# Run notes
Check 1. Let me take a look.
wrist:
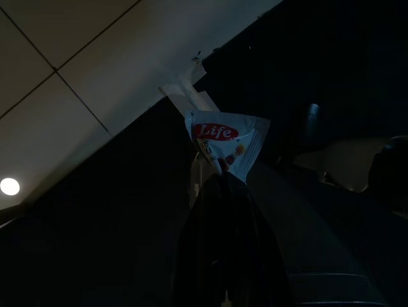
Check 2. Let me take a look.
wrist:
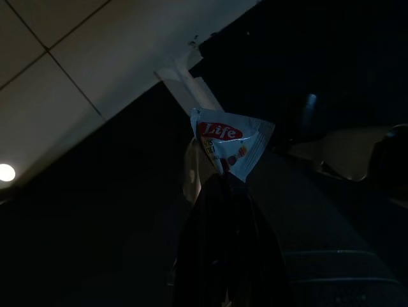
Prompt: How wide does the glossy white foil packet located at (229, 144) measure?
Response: 36 millimeters

